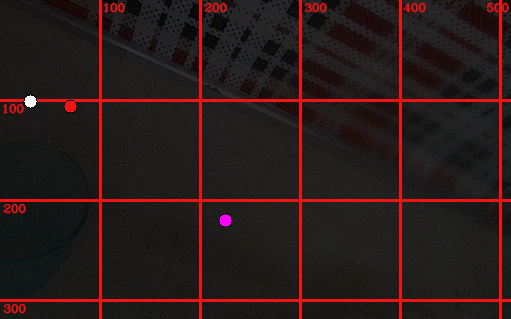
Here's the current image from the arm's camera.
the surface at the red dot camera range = 17 inches
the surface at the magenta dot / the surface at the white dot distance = 10 inches
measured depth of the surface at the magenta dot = 18 inches
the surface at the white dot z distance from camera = 16 inches
